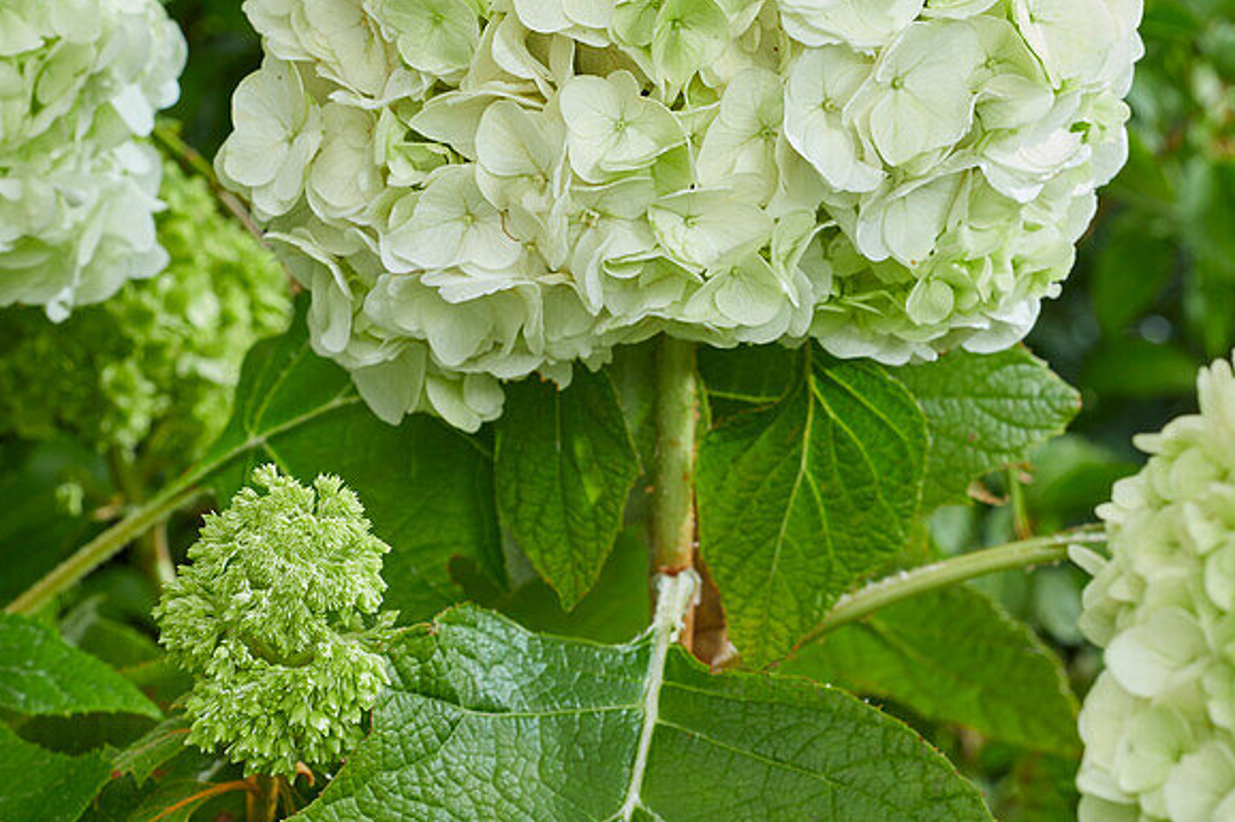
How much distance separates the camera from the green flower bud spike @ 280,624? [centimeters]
56.8 cm.
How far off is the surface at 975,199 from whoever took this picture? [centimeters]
60.4 cm.
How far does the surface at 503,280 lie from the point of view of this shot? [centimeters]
59.2 cm.
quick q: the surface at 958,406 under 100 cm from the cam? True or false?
True.
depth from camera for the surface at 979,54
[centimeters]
58.9 cm.
